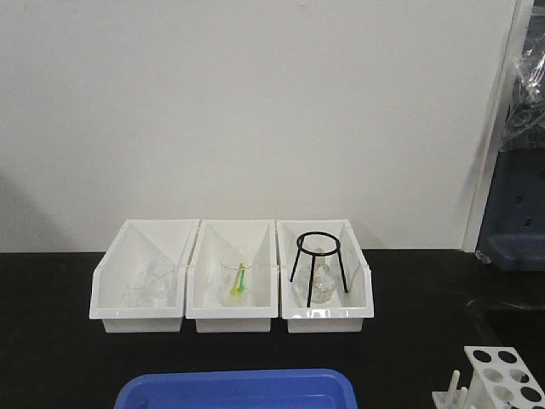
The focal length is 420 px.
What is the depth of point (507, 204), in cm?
91.8
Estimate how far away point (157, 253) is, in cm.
90.7
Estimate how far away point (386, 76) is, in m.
0.83
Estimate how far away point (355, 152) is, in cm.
88.9
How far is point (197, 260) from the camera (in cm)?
75.2
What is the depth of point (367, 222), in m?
0.96
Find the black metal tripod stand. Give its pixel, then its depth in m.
(301, 239), 0.886 m
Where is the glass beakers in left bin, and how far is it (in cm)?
(155, 284), 84.5 cm
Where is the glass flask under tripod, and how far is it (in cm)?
(317, 286), 81.3 cm
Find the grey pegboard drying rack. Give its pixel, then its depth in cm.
(512, 235), 93.9 cm
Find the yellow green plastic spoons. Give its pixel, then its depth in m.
(239, 286), 0.821 m
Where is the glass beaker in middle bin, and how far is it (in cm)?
(238, 284), 82.5 cm
